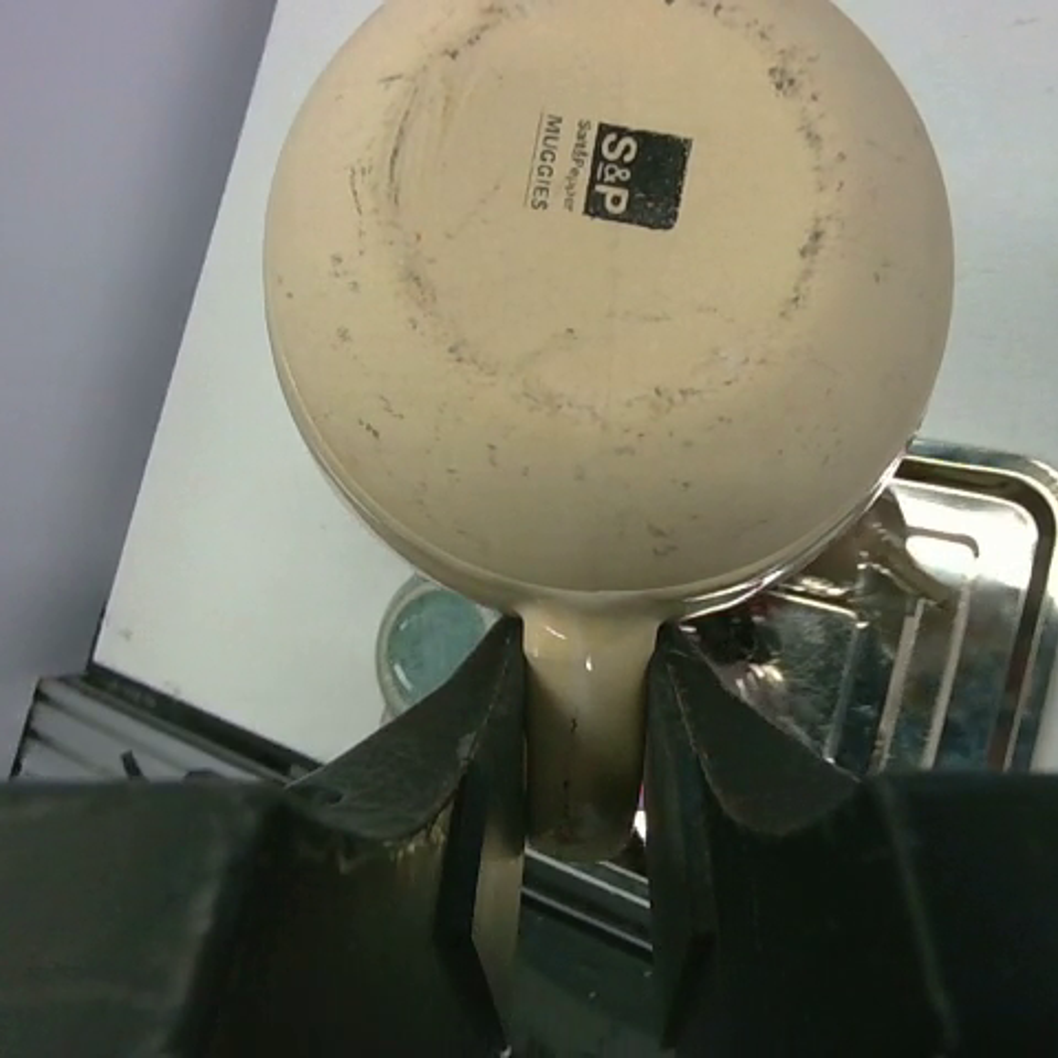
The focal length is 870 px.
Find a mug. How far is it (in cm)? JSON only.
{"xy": [611, 254], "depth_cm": 9.2}
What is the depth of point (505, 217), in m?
0.09
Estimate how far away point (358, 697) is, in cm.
55.3
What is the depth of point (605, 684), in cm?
11.7
